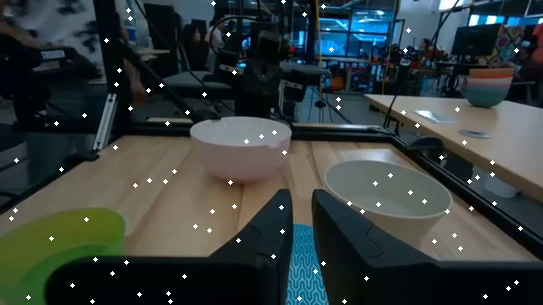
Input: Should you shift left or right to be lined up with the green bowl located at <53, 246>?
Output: Left
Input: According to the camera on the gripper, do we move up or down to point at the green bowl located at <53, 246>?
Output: Down
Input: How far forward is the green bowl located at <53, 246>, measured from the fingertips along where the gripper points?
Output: 0.162 m
